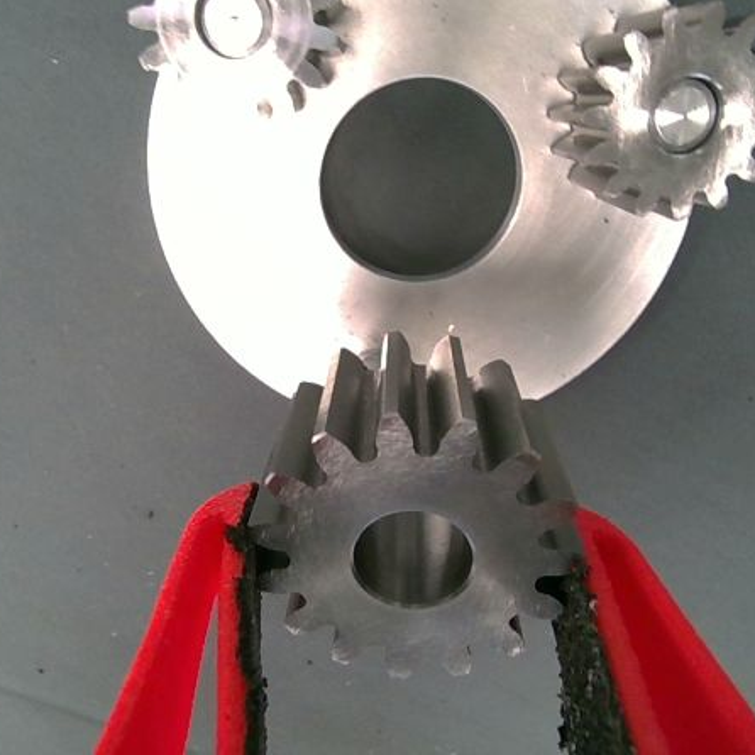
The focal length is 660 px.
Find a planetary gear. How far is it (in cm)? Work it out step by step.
Position in the image: (237, 14)
Edges: (137, 28), (329, 28)
Span in the image = 329 - 137 = 192 px
Real span ≈ 3.7 cm
Distance = focal length * real span / span in the image = 660 * 3.7 / 192 = 12.7 cm
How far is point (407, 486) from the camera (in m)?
0.080
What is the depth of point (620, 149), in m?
0.132
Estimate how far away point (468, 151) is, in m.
0.163
